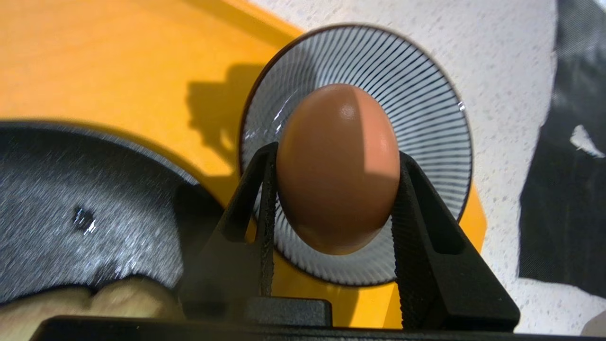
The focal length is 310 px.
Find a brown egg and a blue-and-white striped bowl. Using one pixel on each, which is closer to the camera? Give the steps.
Brown egg: pixel (337, 166), depth: about 9.2 cm
Blue-and-white striped bowl: pixel (356, 55), depth: about 14.2 cm
Comparison: 9.2 < 14.2
Closer to the camera: brown egg
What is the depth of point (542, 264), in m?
0.258
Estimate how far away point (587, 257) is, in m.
0.278
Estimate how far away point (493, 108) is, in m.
0.243
